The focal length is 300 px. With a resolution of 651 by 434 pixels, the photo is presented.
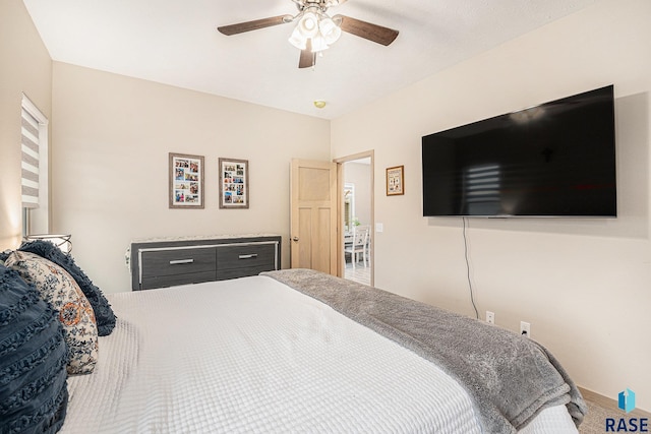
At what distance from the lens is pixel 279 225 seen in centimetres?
404

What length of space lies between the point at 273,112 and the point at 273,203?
1.22 m

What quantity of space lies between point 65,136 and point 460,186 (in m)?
3.69

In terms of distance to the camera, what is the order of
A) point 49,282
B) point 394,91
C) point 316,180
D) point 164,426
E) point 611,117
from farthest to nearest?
point 316,180 → point 394,91 → point 611,117 → point 49,282 → point 164,426

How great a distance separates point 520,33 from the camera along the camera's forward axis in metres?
2.30

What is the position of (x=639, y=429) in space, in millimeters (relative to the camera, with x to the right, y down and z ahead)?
(1858, 1259, 1763)

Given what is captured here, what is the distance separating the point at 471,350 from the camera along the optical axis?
1138 millimetres

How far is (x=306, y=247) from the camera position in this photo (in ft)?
13.3

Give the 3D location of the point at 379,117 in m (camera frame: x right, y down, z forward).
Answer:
(0.67, -1.22, 3.65)

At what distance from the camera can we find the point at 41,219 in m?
2.63

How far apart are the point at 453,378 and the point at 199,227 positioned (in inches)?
124

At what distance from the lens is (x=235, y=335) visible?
1.29 meters

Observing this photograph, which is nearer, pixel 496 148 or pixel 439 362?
pixel 439 362

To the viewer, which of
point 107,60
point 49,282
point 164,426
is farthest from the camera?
point 107,60

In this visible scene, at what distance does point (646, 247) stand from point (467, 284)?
1200mm

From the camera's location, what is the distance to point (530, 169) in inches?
85.6

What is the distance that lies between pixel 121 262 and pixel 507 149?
3690mm

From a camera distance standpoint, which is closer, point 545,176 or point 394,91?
point 545,176

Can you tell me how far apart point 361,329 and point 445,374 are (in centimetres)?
43

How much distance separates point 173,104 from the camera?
129 inches

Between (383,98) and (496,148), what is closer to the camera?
(496,148)

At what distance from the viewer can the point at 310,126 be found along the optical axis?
4320 millimetres

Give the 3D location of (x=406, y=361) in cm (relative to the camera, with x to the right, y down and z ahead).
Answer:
(29, 52, 107)
